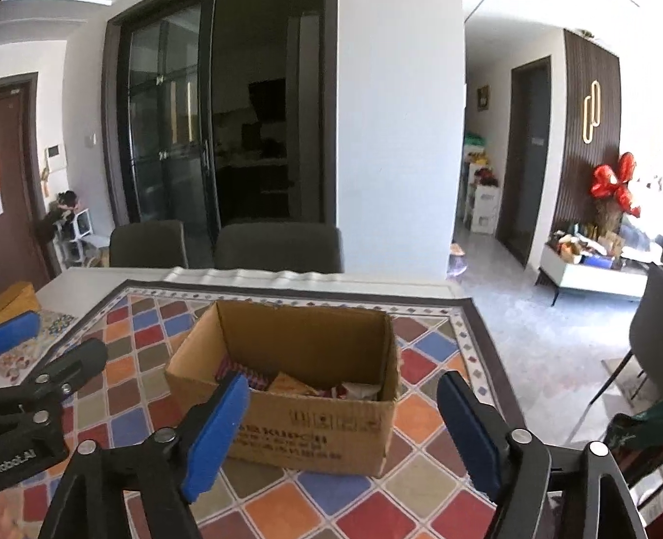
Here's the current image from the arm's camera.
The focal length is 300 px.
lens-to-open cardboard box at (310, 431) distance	0.8 feet
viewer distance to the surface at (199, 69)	4.2 feet
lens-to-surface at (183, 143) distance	4.9 feet
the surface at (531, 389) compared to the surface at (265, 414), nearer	the surface at (265, 414)
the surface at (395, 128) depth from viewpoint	4.1 feet
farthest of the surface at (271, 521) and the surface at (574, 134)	the surface at (574, 134)
